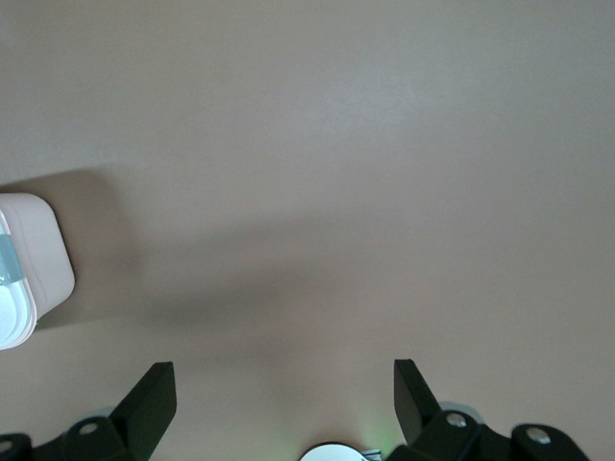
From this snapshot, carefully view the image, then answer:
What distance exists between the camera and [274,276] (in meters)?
0.641

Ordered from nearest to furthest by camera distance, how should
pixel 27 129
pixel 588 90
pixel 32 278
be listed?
pixel 32 278 < pixel 588 90 < pixel 27 129

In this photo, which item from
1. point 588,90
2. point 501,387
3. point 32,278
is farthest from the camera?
point 501,387

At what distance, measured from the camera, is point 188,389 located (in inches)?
27.23

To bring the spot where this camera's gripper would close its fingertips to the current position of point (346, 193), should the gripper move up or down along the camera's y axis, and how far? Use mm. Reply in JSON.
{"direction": "up", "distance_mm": 123}

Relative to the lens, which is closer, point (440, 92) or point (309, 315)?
point (440, 92)

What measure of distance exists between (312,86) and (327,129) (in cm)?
6.8

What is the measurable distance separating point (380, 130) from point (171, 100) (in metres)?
0.333

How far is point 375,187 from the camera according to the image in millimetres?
605

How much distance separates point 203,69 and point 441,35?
14.44 inches

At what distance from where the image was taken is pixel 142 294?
0.655 meters

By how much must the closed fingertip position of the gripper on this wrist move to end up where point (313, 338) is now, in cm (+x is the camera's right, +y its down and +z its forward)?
(1.8, 13.0, 49.8)

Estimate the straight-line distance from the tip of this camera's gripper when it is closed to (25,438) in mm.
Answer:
92

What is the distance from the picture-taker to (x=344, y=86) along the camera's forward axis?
1.884ft

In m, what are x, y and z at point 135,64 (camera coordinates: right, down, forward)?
(-0.272, -0.262, 0.576)

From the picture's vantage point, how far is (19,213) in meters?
0.527

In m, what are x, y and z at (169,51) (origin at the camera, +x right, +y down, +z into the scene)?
(-0.217, -0.280, 0.571)

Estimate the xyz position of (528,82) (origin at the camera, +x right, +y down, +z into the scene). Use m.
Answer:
(0.336, -0.230, 0.564)

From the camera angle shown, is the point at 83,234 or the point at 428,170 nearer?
the point at 428,170

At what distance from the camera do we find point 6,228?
0.480 meters

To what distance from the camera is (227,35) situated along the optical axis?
1.849 ft

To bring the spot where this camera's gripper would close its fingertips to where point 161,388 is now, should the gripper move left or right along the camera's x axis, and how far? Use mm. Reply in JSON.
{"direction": "left", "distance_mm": 44}

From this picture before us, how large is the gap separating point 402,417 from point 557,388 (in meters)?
0.707

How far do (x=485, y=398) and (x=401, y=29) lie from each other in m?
0.648

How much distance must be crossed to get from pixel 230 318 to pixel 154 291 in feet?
0.464

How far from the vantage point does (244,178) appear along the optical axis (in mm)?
608
